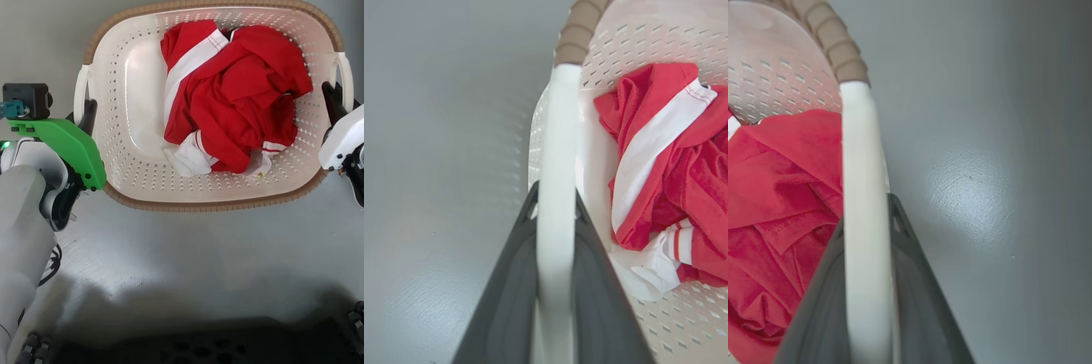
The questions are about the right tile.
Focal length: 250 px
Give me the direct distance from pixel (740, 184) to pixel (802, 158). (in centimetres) 4.2 cm
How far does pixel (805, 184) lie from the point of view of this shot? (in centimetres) 14.6 cm
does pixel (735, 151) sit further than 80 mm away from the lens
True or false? true
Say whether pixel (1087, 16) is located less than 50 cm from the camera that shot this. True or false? true
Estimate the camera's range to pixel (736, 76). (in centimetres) 13.7 cm
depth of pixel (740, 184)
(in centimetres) 13.5 cm
